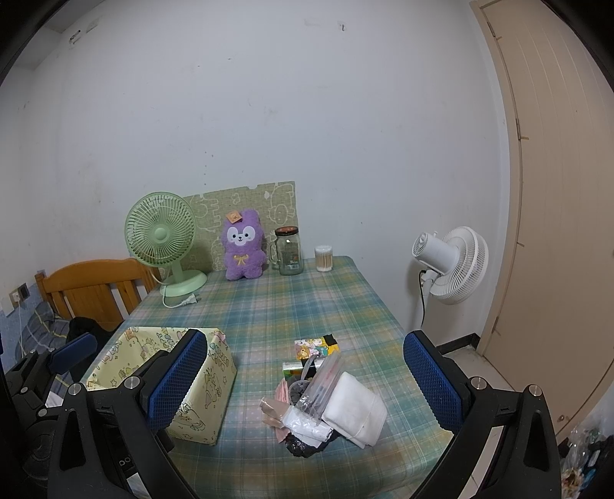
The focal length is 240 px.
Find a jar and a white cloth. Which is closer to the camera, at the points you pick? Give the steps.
Jar: pixel (284, 250), depth: about 72.3 cm
White cloth: pixel (355, 411), depth: about 23.5 cm
Depths: 23.5 < 72.3
Closer to the camera: white cloth
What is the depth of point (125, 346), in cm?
31.2
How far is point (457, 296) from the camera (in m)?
0.67
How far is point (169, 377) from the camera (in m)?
0.07
